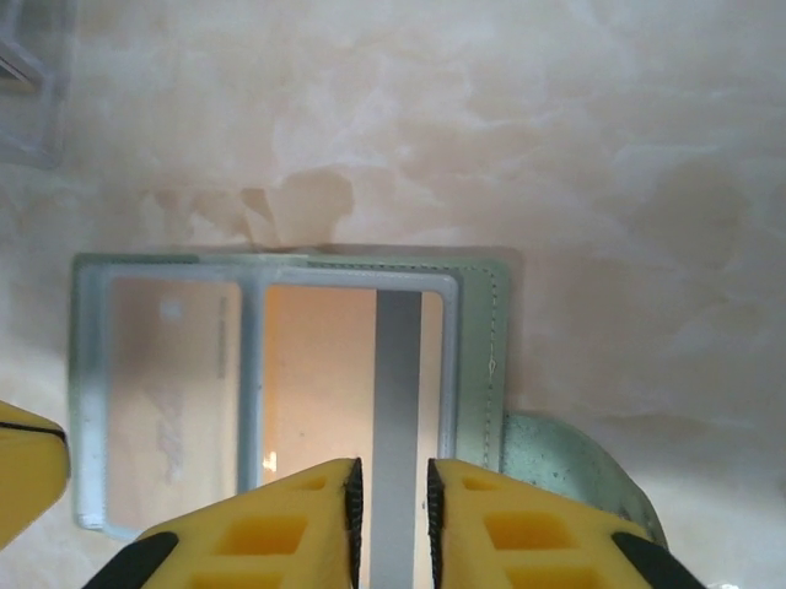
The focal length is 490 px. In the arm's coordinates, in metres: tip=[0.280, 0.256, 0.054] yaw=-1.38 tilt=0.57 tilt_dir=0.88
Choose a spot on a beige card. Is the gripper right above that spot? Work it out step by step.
Beige card: pixel (173, 328)
Where the gripper would land: (453, 423)
Offset right in the picture ≈ -0.093 m
Offset up in the picture ≈ 0.025 m
Picture right, in the arm's axes = (cos(yaw), sin(yaw)) = (cos(-1.38), sin(-1.38)) = (0.190, -0.982)
Picture up, in the arm's axes = (-sin(yaw), cos(yaw)) = (0.982, 0.190)
Move = offset right × picture right + offset up × picture up = -0.093 × (0.190, -0.982) + 0.025 × (0.982, 0.190) = (0.007, 0.096) m
Target = tip + move = (0.280, 0.256) + (0.007, 0.096) = (0.287, 0.352) m
Length of the move = √(0.007² + 0.096²) = 0.096 m
Lined up (within 0.02 m)? 0.096 ≥ 0.02, so no
